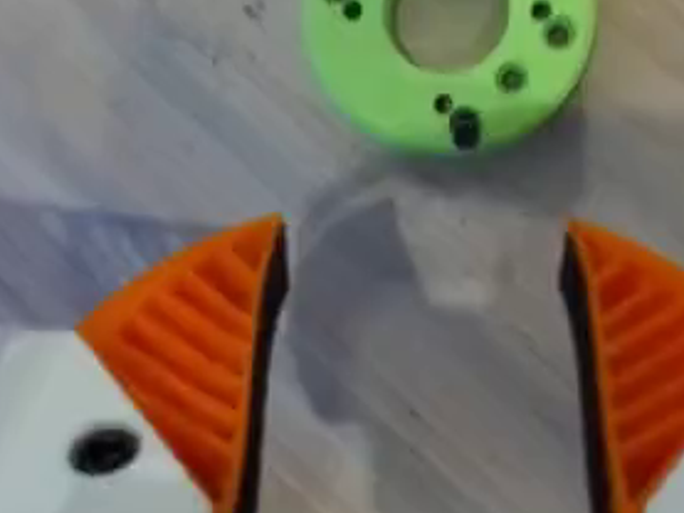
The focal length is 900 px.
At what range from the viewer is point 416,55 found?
274 mm

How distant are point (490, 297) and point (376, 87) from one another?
0.076 m

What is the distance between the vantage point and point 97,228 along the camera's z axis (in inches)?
12.01

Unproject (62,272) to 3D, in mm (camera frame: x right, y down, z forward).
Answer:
(-93, 5, 309)

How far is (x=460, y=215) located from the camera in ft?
0.933

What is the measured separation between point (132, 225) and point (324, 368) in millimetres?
79

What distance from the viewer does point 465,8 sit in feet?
0.887

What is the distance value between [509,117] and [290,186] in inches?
2.95

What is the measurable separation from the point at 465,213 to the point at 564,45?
0.060 m

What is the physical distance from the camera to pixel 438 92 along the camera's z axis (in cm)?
26.1

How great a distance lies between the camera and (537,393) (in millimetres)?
288

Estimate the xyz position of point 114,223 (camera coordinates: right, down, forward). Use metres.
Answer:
(-0.075, -0.011, 0.304)

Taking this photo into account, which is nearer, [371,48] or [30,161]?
[371,48]

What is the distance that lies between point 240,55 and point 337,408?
0.119 m

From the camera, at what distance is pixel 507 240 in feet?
0.927

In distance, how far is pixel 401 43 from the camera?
274 mm

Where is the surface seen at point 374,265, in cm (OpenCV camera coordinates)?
(1.1, 0.3, 29.2)

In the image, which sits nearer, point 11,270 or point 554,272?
point 554,272

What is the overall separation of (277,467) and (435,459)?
0.174 ft

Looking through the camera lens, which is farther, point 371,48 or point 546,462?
point 546,462

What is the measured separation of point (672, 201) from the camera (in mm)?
272
